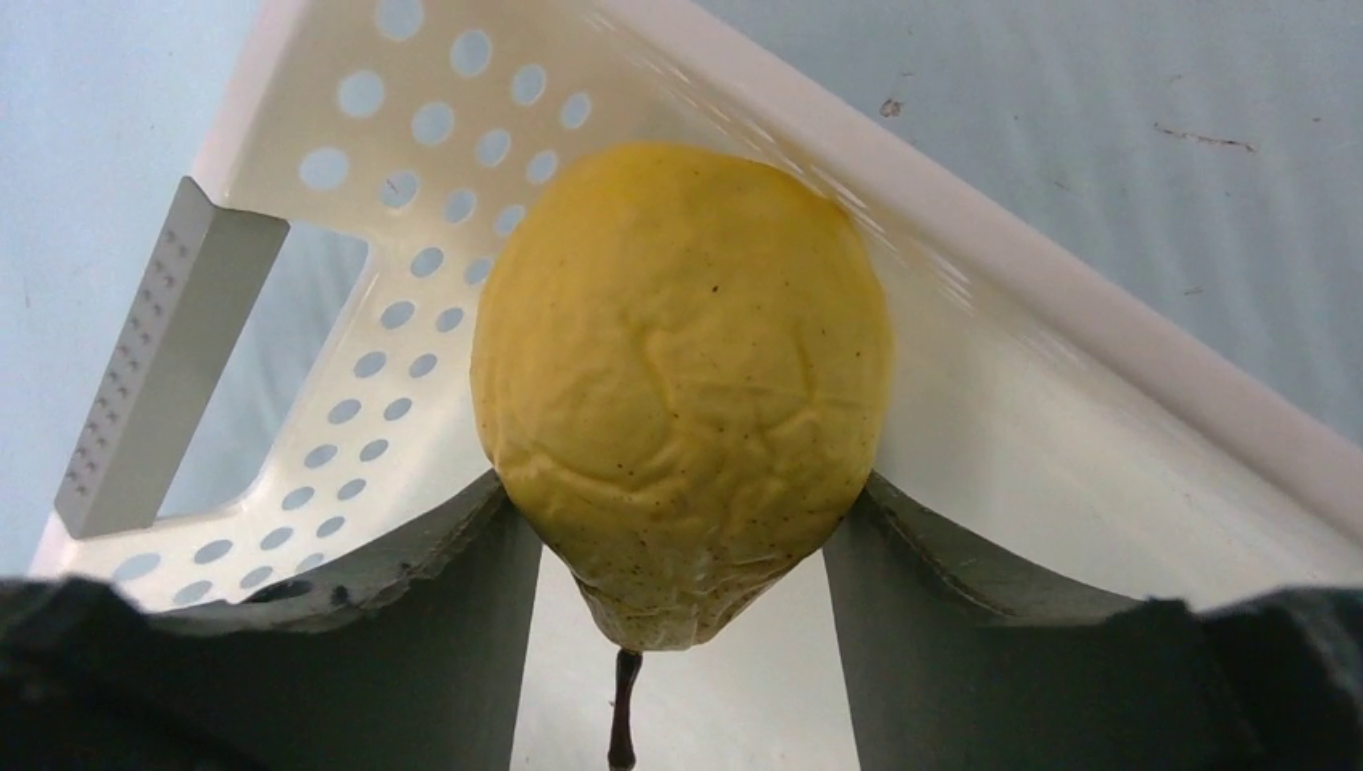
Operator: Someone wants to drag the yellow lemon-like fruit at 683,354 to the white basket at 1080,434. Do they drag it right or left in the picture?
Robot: right
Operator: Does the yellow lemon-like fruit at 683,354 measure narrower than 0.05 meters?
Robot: No
